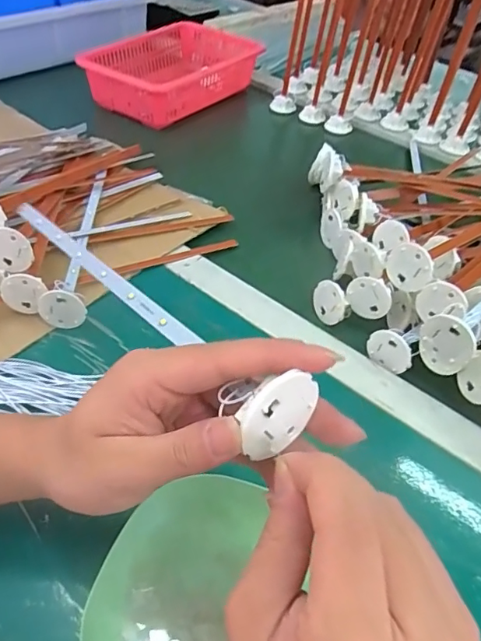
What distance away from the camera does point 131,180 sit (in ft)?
1.989

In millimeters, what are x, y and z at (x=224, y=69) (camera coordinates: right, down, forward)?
(-31, -352, 791)

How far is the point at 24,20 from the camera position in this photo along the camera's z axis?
31.57 inches

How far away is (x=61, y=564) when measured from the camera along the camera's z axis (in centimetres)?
27.8

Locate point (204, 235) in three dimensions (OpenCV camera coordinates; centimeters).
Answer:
(-4.3, -8.4, 54.7)

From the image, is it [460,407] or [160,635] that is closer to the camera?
[160,635]

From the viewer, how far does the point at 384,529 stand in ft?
0.488

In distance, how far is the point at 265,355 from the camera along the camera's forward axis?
0.188 metres

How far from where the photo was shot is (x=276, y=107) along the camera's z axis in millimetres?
828

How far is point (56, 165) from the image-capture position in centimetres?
60.7

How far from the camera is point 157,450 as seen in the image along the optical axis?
0.189 m

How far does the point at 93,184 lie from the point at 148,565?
0.426m

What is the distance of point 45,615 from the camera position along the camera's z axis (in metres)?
0.255

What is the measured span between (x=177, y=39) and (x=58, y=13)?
193 mm

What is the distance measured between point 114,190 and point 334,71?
477mm

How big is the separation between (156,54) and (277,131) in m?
0.242

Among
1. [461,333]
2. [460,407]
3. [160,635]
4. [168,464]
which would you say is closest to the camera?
[168,464]

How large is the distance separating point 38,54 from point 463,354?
0.823 m

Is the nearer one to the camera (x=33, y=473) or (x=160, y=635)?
(x=33, y=473)

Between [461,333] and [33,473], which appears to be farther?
[461,333]

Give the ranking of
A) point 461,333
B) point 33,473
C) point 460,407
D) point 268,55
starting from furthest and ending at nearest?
point 268,55 > point 460,407 > point 461,333 > point 33,473

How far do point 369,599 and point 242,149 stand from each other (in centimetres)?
74.9

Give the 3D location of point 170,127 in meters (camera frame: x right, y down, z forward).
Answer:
(-0.109, -0.271, 0.774)
